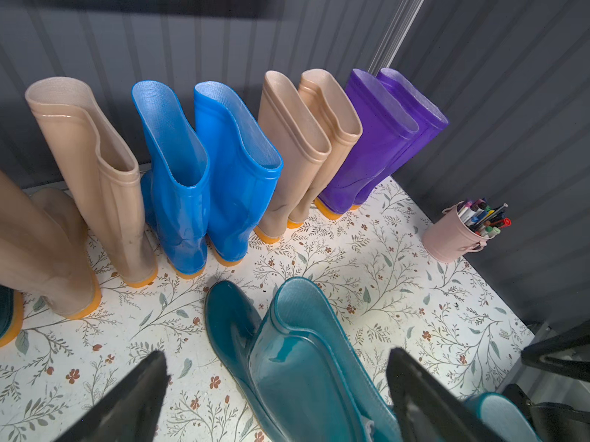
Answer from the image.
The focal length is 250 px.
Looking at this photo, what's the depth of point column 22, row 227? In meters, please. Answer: Point column 22, row 227 sits about 0.248 meters away.
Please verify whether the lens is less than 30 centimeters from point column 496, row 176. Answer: no
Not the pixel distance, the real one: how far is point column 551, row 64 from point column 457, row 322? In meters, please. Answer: They're about 0.501 meters apart.
